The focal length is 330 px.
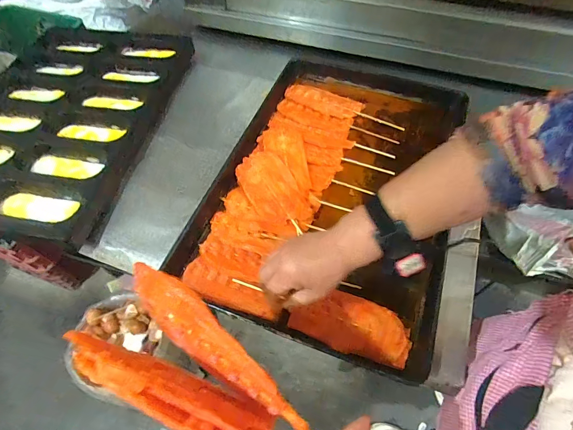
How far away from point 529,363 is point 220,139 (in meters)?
0.65

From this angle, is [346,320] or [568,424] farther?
[346,320]

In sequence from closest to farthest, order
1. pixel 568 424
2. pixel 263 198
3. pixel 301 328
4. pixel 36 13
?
pixel 568 424 < pixel 301 328 < pixel 263 198 < pixel 36 13

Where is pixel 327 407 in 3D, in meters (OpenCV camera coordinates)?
(0.134, 0.634, 1.100)

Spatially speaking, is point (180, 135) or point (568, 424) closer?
point (568, 424)

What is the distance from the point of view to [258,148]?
67.0cm

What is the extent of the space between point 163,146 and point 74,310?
89.4 cm

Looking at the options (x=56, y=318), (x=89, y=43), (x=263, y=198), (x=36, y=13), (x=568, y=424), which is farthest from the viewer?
(x=56, y=318)

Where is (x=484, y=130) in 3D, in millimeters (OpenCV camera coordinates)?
(185, -79, 313)

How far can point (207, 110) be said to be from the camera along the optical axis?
763 mm

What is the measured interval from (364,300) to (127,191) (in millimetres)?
478

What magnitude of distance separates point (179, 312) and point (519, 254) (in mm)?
1182

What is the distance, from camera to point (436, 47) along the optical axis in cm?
81.8

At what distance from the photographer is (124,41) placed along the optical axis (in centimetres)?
85.5

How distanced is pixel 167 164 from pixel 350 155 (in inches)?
14.75

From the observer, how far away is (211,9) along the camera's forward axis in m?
0.92

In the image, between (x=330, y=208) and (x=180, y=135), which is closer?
(x=330, y=208)

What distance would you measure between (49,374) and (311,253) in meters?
1.23

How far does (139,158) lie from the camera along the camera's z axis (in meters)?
0.68

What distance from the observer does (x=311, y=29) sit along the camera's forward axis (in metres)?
0.89

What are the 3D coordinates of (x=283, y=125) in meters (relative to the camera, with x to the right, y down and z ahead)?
(-0.007, -0.190, 0.708)

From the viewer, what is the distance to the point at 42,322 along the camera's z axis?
1.26m

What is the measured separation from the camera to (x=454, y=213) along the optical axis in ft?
1.11
